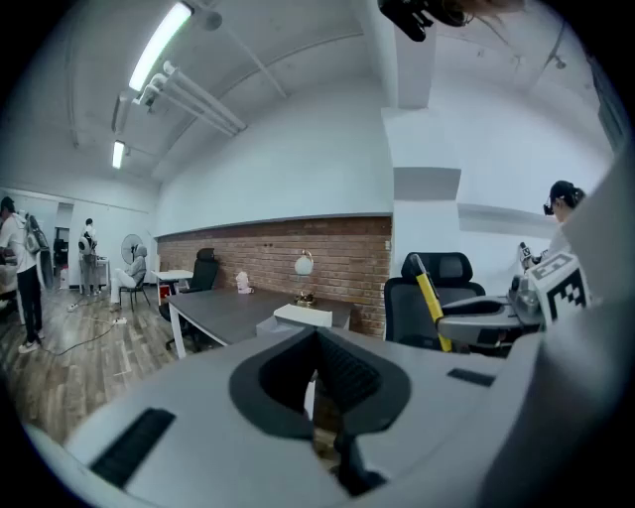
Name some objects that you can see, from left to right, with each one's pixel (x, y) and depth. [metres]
1. black office chair: [205, 271], 1.583 m
2. white box: [288, 313], 0.684 m
3. table lamp: [304, 266], 1.077 m
4. black office chair: [409, 321], 0.656 m

